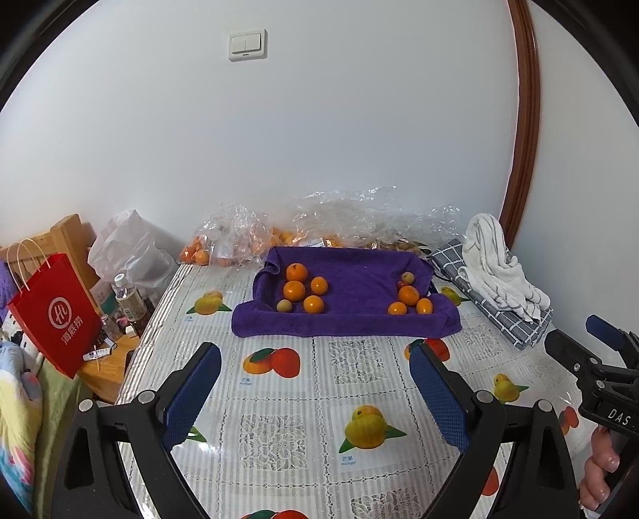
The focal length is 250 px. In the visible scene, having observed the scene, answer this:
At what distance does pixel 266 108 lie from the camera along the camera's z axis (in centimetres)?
45.9

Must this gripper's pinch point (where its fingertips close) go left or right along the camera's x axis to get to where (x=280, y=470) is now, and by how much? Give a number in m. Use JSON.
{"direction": "left", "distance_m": 0.039}

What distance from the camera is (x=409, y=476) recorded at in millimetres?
198

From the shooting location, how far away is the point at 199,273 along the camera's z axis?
503 mm

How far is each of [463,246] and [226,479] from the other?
0.66 meters

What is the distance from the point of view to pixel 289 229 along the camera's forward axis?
0.55 meters

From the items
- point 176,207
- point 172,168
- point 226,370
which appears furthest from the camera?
point 176,207

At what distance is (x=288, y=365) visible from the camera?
33.6 centimetres

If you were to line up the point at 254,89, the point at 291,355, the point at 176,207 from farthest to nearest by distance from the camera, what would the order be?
the point at 176,207 > the point at 254,89 > the point at 291,355

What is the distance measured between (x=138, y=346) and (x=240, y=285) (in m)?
0.24

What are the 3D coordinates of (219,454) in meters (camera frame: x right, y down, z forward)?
(-0.112, 0.208, 0.216)

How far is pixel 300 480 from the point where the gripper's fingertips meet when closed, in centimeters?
20.2

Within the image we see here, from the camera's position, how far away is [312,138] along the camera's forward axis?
1.668ft

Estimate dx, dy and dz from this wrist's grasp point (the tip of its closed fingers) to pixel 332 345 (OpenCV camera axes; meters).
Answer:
(0.027, 0.071, 0.238)

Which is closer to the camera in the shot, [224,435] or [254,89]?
[224,435]

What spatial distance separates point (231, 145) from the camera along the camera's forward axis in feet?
1.66

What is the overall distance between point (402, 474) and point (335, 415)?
117mm

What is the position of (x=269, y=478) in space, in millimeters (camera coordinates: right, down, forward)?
(-51, 222, 201)

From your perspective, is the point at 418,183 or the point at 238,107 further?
the point at 418,183

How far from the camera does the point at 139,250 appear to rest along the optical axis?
19.45 inches

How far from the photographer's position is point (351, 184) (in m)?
0.58

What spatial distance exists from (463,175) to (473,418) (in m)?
0.71

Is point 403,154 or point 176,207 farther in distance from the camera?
point 176,207

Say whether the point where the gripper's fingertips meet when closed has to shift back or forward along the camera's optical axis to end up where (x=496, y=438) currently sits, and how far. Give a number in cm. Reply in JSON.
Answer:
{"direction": "back", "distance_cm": 8.6}

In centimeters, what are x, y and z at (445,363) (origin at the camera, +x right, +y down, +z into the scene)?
(20.6, 13.8, 33.5)

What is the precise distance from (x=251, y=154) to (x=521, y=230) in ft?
2.72

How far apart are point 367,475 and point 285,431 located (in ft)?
0.37
